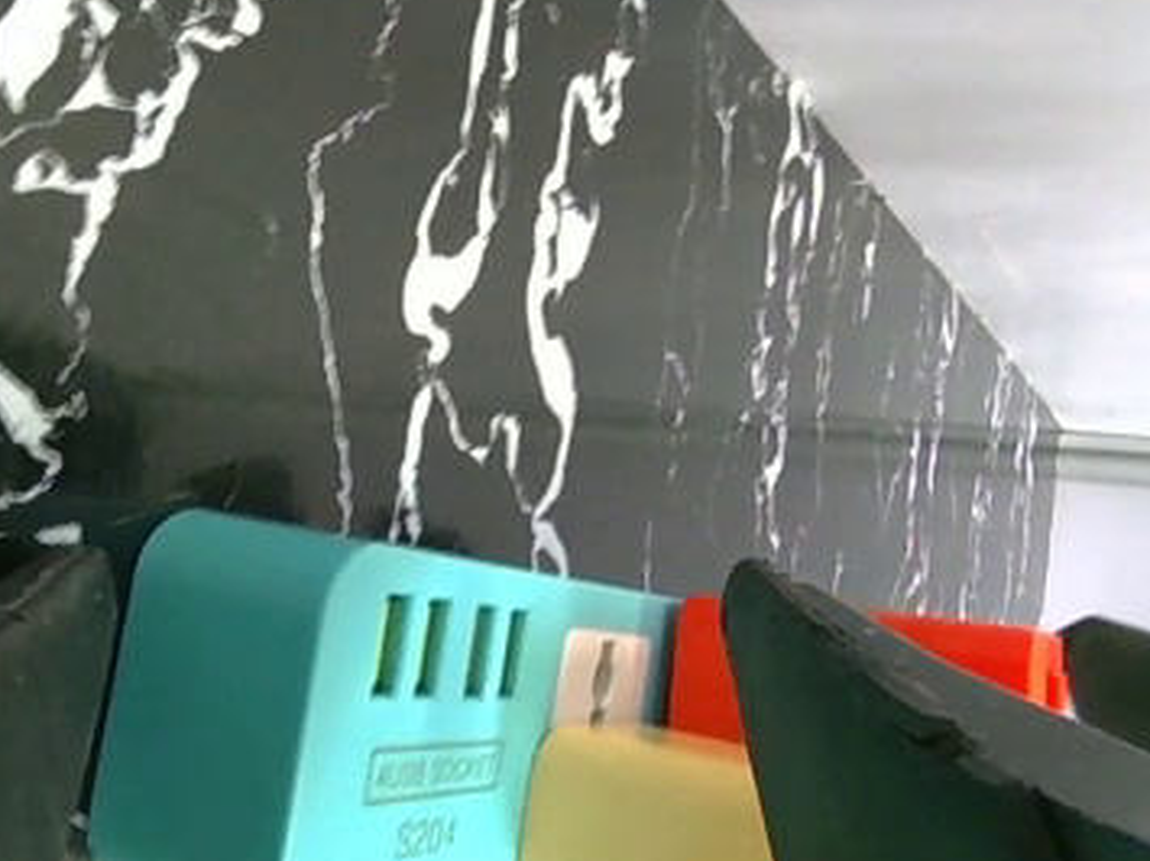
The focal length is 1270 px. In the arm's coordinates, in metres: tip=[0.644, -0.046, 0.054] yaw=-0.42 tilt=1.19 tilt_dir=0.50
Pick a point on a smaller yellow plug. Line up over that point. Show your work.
Smaller yellow plug: at (659, 843)
Where the gripper would land: (377, 588)
Offset right in the picture: about 0.042 m
Offset up in the picture: about -0.039 m
Picture right, in the arm's axes = (cos(yaw), sin(yaw)) = (cos(-0.42), sin(-0.42)) = (0.913, -0.408)
Picture up, in the arm's axes = (-sin(yaw), cos(yaw)) = (0.408, 0.913)
Move = offset right * picture right + offset up * picture up = 0.042 * (0.913, -0.408) + (-0.039) * (0.408, 0.913) = (0.022, -0.053) m
New position = tip + move = (0.644, -0.046) + (0.022, -0.053) = (0.666, -0.099) m
Distance to move = sqrt(0.022^2 + (-0.053)^2) = 0.057 m
Lined up to begin with (within 0.02 m)? 0.057 >= 0.02, so no
